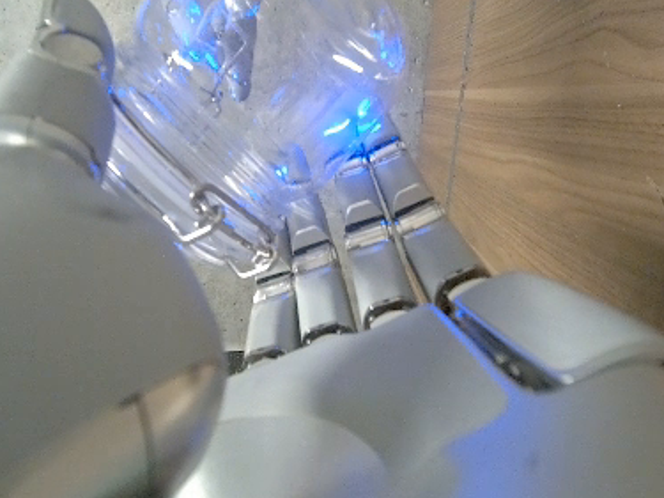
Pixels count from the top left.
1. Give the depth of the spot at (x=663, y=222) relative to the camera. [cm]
23.5
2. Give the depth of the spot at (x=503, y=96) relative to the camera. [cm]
44.0
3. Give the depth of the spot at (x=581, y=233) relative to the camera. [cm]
30.4
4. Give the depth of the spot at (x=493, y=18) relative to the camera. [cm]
47.1
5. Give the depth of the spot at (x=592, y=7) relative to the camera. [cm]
29.9
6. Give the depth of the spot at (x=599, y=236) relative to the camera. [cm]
28.6
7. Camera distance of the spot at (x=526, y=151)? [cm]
38.7
